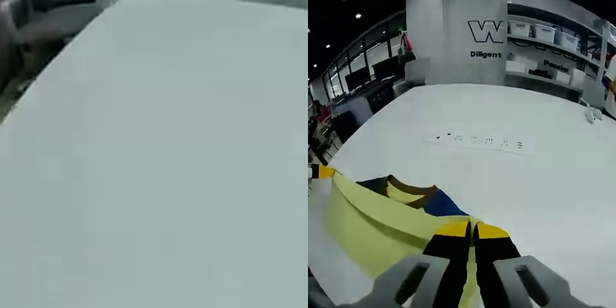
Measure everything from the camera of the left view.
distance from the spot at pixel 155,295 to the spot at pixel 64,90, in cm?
31.6
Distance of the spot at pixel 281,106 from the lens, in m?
0.376
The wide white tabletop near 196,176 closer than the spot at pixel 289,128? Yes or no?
Yes
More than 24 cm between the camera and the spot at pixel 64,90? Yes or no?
Yes
